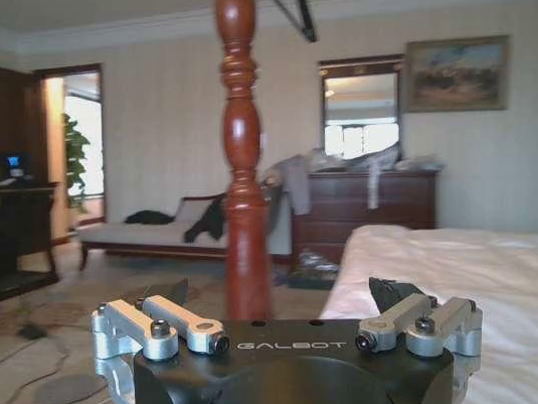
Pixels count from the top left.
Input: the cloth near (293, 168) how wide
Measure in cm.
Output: 21 centimeters
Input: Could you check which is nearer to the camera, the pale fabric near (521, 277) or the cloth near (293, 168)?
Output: the pale fabric
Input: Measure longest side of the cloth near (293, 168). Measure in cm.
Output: 47 centimeters
